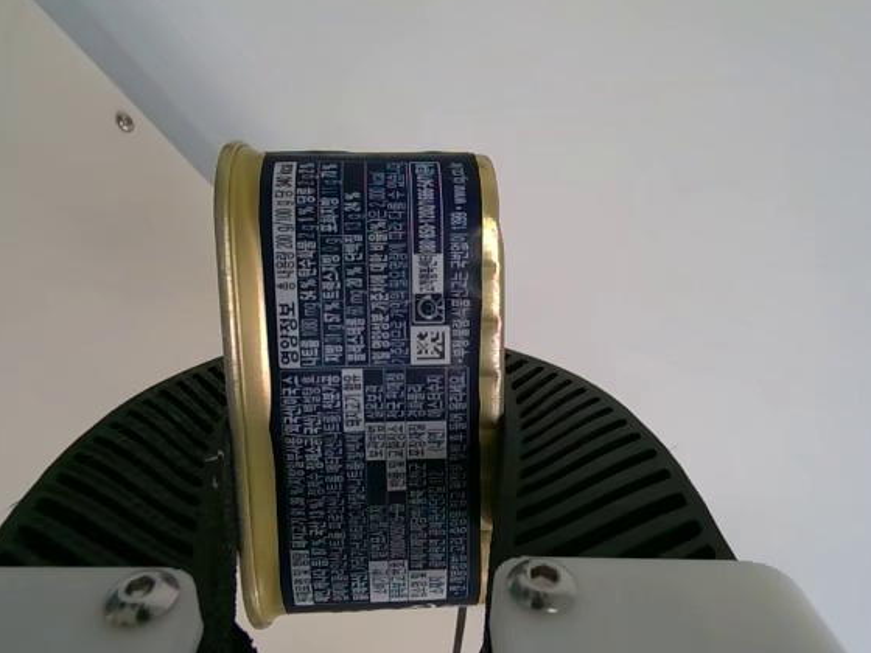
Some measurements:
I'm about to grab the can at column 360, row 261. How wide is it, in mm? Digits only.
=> 47
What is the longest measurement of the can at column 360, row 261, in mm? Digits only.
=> 81
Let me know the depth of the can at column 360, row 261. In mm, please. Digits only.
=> 102
